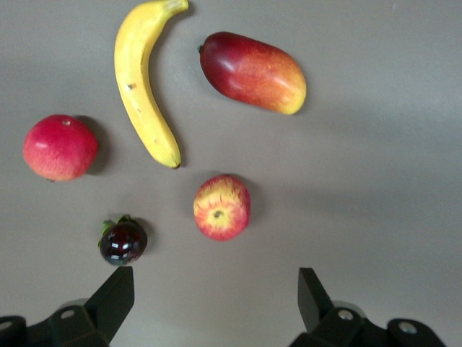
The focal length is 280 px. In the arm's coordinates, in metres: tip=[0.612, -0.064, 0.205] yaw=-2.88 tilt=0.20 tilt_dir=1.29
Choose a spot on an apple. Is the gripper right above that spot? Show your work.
Apple: at (221, 208)
Going straight down, the gripper lands at: (238, 196)
Offset right in the picture ≈ -0.018 m
Offset up in the picture ≈ -0.012 m
Picture right, in the arm's axes = (cos(yaw), sin(yaw)) = (cos(-2.88), sin(-2.88)) = (-0.966, -0.259)
Picture up, in the arm's axes = (-sin(yaw), cos(yaw)) = (0.259, -0.966)
Move = offset right * picture right + offset up * picture up = -0.018 * (-0.966, -0.259) + (-0.012) * (0.259, -0.966) = (0.014, 0.016) m
Goal = tip + move = (0.612, -0.064) + (0.014, 0.016) = (0.626, -0.048) m
Distance to move = sqrt(0.014^2 + 0.016^2) = 0.021 m
Lined up (within 0.02 m)? 0.021 >= 0.02, so no
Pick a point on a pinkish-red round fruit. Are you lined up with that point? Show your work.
Pinkish-red round fruit: at (60, 147)
Going straight down, the gripper lands at: (238, 196)
Offset right in the picture ≈ -0.197 m
Offset up in the picture ≈ 0.058 m
Picture right, in the arm's axes = (cos(yaw), sin(yaw)) = (cos(-2.88), sin(-2.88)) = (-0.966, -0.259)
Picture up, in the arm's axes = (-sin(yaw), cos(yaw)) = (0.259, -0.966)
Move = offset right * picture right + offset up * picture up = -0.197 * (-0.966, -0.259) + 0.058 * (0.259, -0.966) = (0.205, -0.005) m
Goal = tip + move = (0.612, -0.064) + (0.205, -0.005) = (0.817, -0.069) m
Distance to move = sqrt(0.205^2 + (-0.005)^2) = 0.205 m
Lined up (within 0.02 m)? 0.205 >= 0.02, so no
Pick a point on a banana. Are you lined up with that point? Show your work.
Banana: at (137, 69)
Going straight down, the gripper lands at: (238, 196)
Offset right in the picture ≈ -0.111 m
Offset up in the picture ≈ 0.141 m
Picture right, in the arm's axes = (cos(yaw), sin(yaw)) = (cos(-2.88), sin(-2.88)) = (-0.966, -0.259)
Picture up, in the arm's axes = (-sin(yaw), cos(yaw)) = (0.259, -0.966)
Move = offset right * picture right + offset up * picture up = -0.111 * (-0.966, -0.259) + 0.141 * (0.259, -0.966) = (0.144, -0.107) m
Goal = tip + move = (0.612, -0.064) + (0.144, -0.107) = (0.756, -0.171) m
Distance to move = sqrt(0.144^2 + (-0.107)^2) = 0.179 m
Lined up (within 0.02 m)? 0.179 >= 0.02, so no
